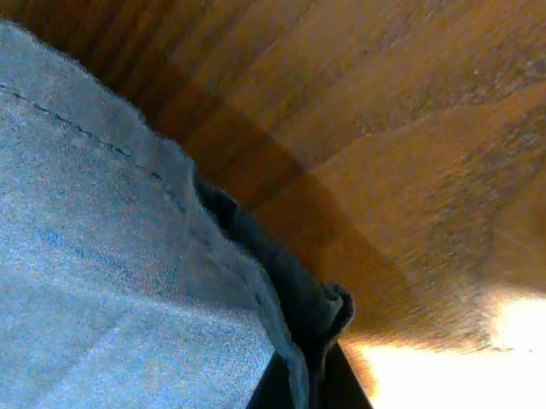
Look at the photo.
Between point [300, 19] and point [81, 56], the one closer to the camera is point [300, 19].
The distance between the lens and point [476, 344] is 84mm.
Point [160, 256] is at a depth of 107mm.
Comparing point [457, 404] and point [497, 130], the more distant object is point [457, 404].
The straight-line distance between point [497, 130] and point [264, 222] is 49mm.
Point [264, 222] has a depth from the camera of 94mm.
